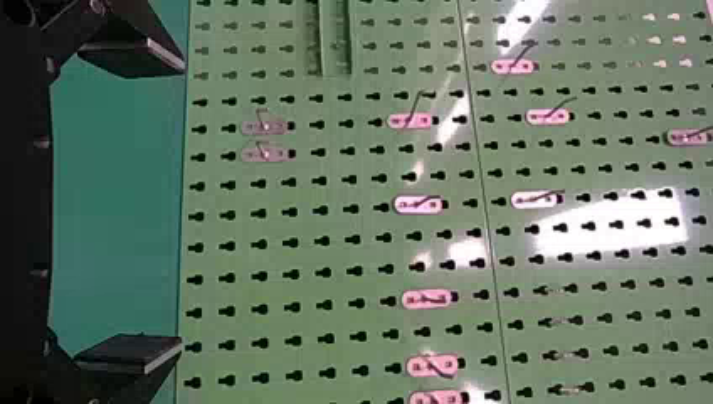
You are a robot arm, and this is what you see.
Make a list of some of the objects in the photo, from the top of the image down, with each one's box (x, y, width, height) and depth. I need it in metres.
1. green metal pegboard: [178, 0, 535, 404], 0.589 m
2. green metal bracket: [318, 0, 33, 77], 0.658 m
3. pink pegboard hook: [491, 59, 44, 17], 0.662 m
4. pink pegboard hook: [526, 108, 46, 18], 0.641 m
5. pink pegboard hook: [388, 113, 44, 17], 0.626 m
6. pink pegboard hook: [668, 126, 45, 20], 0.651 m
7. pink pegboard hook: [393, 195, 51, 20], 0.591 m
8. pink pegboard hook: [402, 290, 55, 20], 0.564 m
9. pink pegboard hook: [407, 354, 52, 25], 0.553 m

